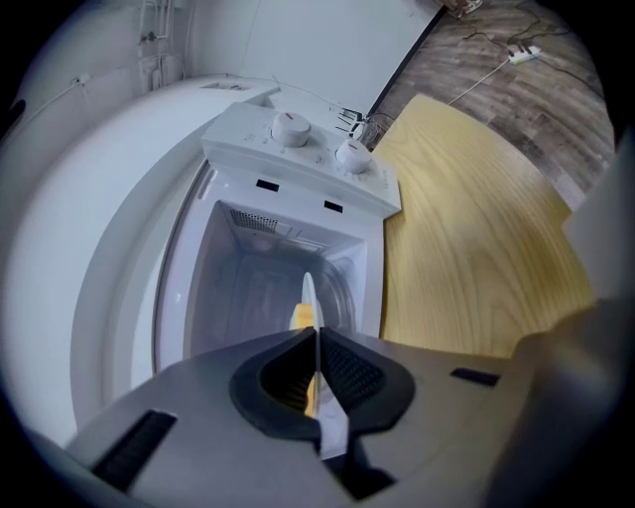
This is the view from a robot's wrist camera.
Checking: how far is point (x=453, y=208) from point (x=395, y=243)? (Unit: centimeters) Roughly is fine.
9 centimeters
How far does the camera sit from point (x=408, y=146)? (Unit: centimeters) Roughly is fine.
20 centimeters
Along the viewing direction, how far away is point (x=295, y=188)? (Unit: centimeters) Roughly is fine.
16 centimeters
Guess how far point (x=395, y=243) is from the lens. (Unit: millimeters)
202 millimeters
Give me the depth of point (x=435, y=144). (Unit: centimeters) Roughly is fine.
15 centimeters
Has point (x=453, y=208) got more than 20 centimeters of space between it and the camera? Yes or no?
no
